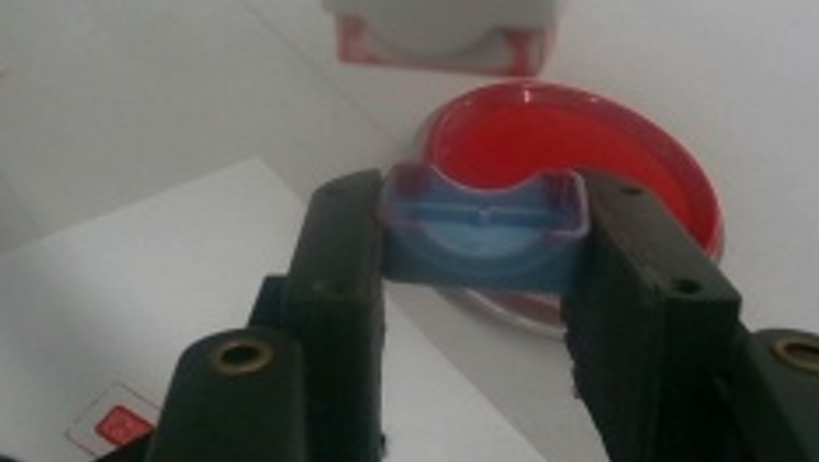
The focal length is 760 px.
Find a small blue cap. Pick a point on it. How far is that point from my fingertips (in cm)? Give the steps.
Where the fingertips would meet: at (468, 236), depth ≈ 11.2 cm
Small blue cap: at (481, 232), depth ≈ 8.1 cm
Forward = object depth − fingertip depth = 8.1 − 11.2 = -3.1 cm
Right of the fingertips ≈ -0.1 cm
Down from the fingertips ≈ -0.2 cm
Distance = √(forward² + right² + down²) = √((-3.1)² + (-0.1)² + (-0.2)²) = 3.1 cm
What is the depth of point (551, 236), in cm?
8.2
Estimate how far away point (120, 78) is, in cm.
20.9
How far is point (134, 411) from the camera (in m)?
0.14
